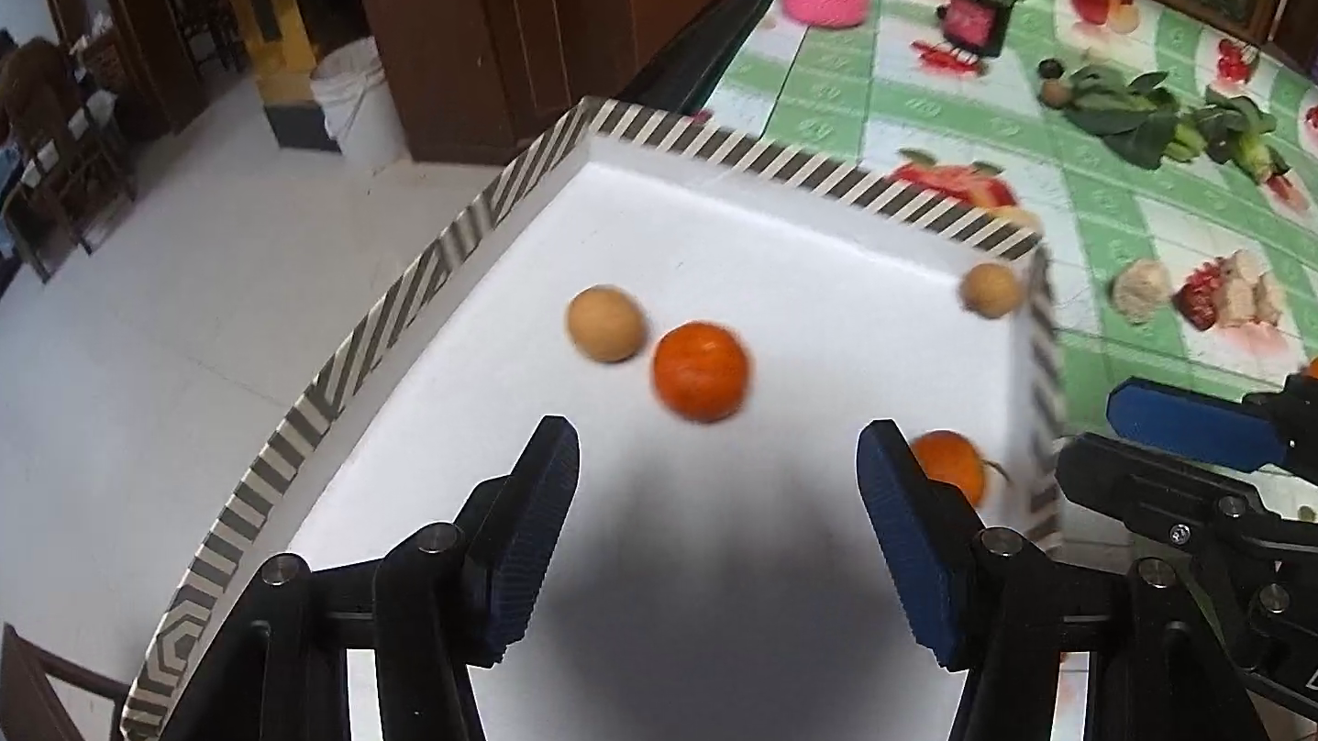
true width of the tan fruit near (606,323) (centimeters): 2.7
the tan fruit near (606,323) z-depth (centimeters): 18.9
